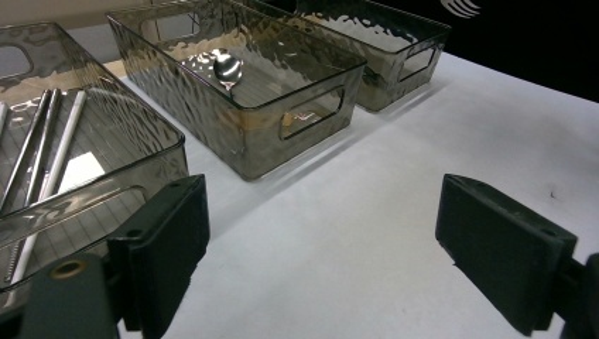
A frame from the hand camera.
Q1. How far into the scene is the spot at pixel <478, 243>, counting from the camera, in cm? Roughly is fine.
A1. about 8 cm

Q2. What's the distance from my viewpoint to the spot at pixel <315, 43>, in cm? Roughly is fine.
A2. about 34 cm

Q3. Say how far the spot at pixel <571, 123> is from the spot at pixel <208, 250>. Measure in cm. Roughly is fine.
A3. about 48 cm

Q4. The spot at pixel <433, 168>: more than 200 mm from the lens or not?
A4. yes

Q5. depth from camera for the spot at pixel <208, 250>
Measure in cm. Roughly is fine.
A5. about 22 cm

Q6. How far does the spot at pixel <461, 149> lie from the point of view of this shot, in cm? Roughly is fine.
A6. about 34 cm

